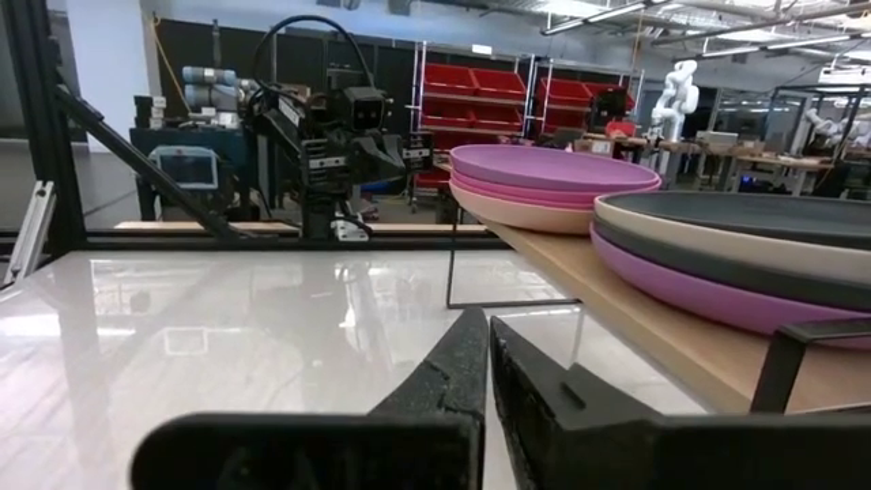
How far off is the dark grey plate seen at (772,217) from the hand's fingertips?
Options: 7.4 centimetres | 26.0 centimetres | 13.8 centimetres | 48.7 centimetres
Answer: 26.0 centimetres
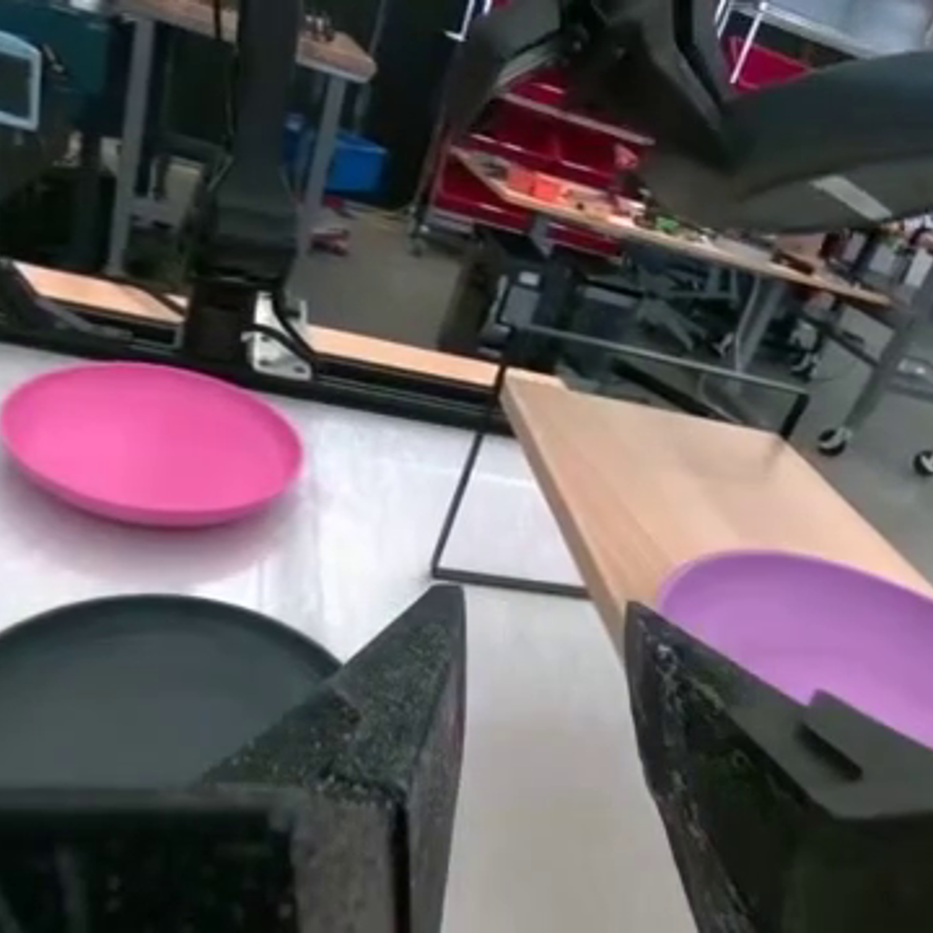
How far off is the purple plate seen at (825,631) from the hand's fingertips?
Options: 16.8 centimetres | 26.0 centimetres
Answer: 26.0 centimetres
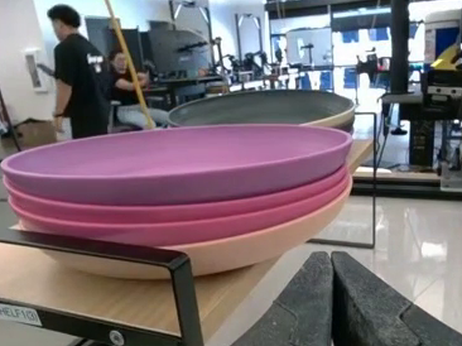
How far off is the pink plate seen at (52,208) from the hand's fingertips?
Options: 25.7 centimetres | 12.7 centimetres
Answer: 12.7 centimetres
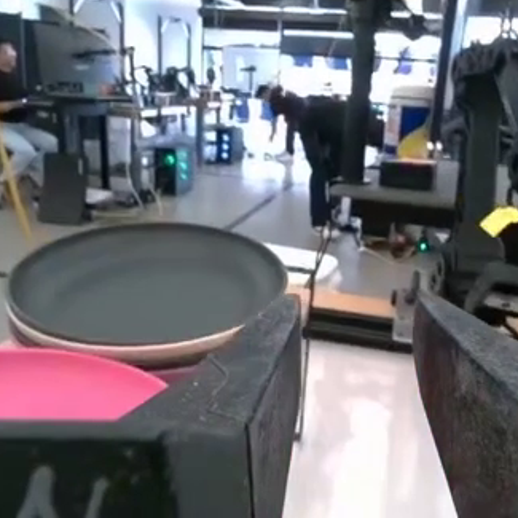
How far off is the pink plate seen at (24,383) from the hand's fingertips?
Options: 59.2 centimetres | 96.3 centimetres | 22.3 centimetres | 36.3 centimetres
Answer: 22.3 centimetres
